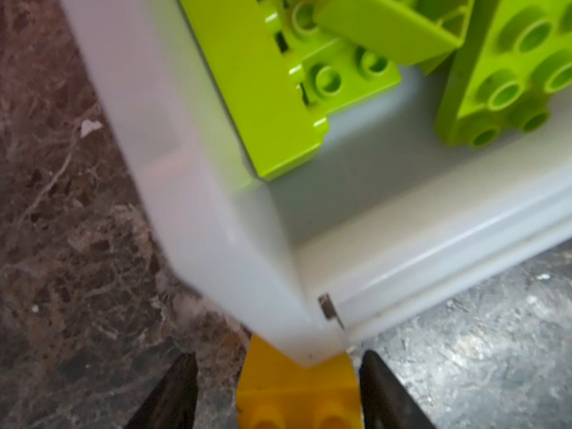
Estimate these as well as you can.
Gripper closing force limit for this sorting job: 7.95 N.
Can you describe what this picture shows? A white bin holding lime green toy bricks sits on a dark, marbled stone-like surface, with a yellow-orange brick between two dark gripper fingers at the bottom edge.
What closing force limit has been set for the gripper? 7.95 N
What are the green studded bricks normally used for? They are toy building bricks, used for snapping together to build things.
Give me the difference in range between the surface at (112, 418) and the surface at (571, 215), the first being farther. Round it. approx. 4 cm
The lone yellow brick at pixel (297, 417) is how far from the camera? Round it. approx. 8 cm
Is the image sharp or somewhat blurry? It is somewhat blurry, especially around the nearest parts of the scene.
